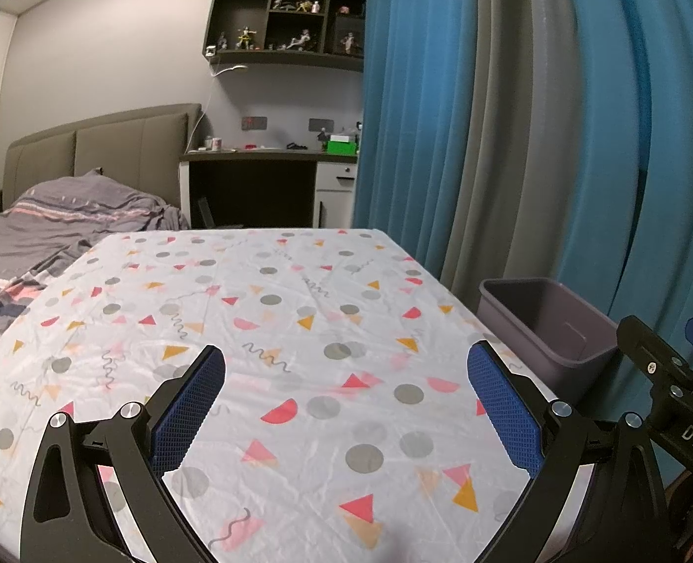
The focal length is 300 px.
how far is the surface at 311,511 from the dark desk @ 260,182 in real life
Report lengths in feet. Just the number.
5.4
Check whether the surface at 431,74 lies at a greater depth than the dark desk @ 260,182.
no
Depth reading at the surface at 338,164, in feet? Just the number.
4.8
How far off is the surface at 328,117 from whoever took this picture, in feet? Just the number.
6.0
